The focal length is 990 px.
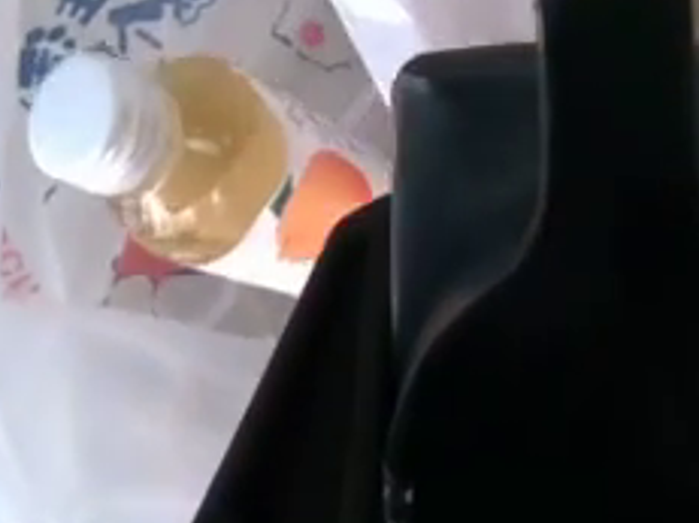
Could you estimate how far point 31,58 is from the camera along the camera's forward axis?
1.204 ft

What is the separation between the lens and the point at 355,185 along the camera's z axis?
1.134 feet

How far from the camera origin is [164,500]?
40.8 centimetres

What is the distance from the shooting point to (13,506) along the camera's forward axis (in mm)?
387

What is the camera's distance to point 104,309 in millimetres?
451

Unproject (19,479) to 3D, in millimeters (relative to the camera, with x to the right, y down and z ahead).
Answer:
(-124, 83, 392)

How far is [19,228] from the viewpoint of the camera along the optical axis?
0.410m

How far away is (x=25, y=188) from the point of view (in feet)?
1.337

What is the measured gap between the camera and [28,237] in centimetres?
41.8

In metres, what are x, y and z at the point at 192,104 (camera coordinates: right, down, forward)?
(-0.047, -0.048, 0.312)

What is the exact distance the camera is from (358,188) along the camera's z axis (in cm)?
34.7

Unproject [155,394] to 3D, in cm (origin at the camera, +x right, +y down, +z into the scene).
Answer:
(-8.1, 5.7, 43.5)
